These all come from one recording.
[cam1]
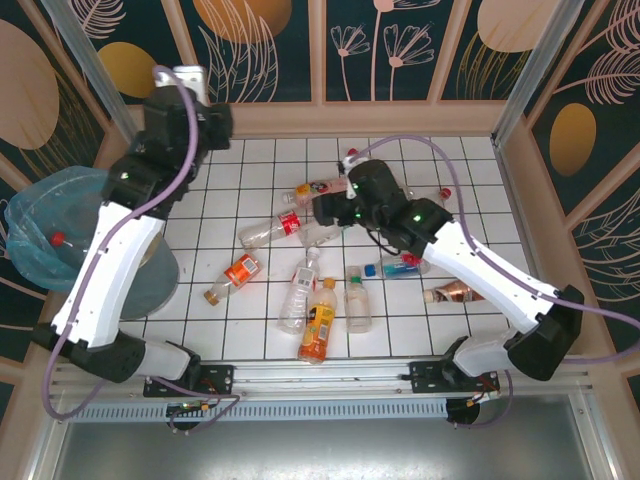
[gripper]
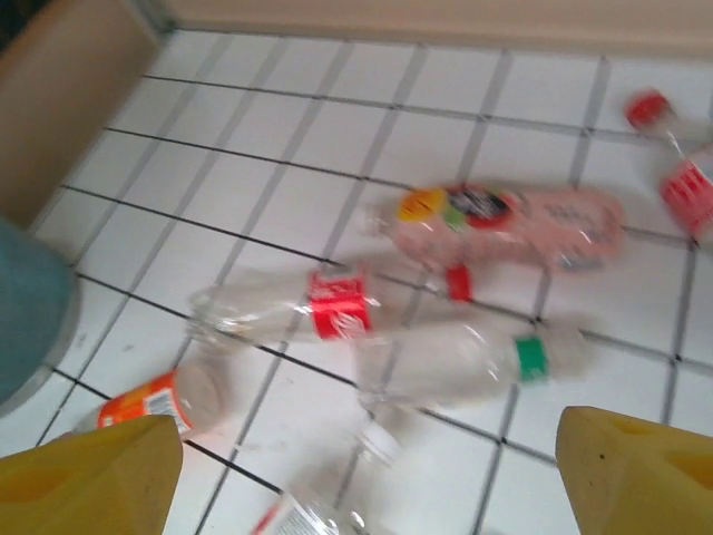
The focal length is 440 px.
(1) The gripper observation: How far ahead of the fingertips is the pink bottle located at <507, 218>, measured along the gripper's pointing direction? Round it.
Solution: 10 in ahead.
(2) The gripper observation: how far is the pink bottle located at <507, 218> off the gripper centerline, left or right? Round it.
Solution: Approximately 4 in to the right.
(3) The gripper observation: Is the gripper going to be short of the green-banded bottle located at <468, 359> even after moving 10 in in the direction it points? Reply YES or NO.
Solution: NO
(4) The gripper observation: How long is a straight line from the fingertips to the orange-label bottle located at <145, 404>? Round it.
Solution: About 12 in straight-line.
